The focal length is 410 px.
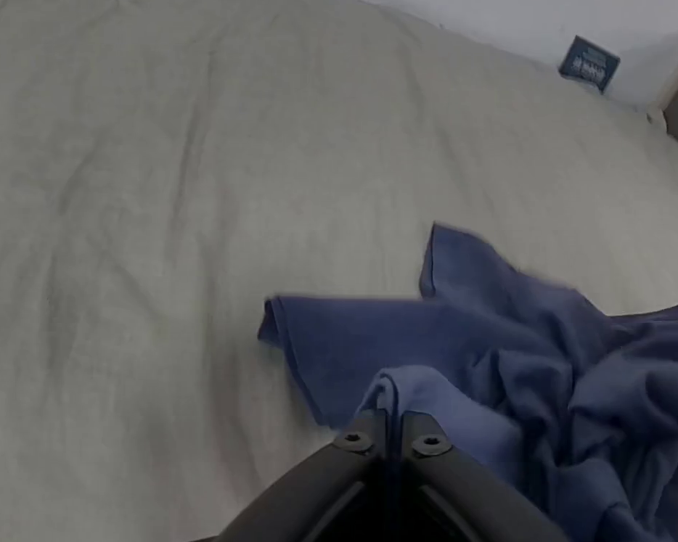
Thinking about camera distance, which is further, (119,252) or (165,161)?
(165,161)

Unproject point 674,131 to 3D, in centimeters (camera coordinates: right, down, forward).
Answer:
(93.8, -38.3, 85.7)

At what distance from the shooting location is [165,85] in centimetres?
37.8

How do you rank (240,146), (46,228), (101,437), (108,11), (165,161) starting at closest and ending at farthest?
(101,437) < (46,228) < (165,161) < (240,146) < (108,11)

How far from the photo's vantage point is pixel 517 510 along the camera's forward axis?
6.3cm

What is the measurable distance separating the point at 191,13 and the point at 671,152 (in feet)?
3.471

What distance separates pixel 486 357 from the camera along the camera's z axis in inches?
9.48

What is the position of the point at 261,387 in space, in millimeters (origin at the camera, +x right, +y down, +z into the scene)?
(-44, 66, 227)

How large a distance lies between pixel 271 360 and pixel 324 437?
0.054 m

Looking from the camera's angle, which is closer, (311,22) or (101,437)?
(101,437)

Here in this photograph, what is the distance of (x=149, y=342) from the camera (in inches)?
8.84

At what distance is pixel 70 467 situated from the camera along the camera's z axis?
0.170 metres

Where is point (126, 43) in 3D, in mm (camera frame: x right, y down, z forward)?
(-271, -266, 418)

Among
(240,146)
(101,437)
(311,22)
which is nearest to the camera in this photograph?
(101,437)

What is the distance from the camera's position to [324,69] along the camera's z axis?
1.606 feet

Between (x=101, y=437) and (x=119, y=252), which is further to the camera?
(x=119, y=252)

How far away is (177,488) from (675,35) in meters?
1.486

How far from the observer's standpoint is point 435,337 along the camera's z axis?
24.5cm

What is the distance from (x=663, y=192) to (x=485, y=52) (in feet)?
1.673

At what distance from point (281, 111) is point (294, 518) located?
39.2cm

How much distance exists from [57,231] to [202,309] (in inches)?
4.81

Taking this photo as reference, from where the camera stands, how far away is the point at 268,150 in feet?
1.157

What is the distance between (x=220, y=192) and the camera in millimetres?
307
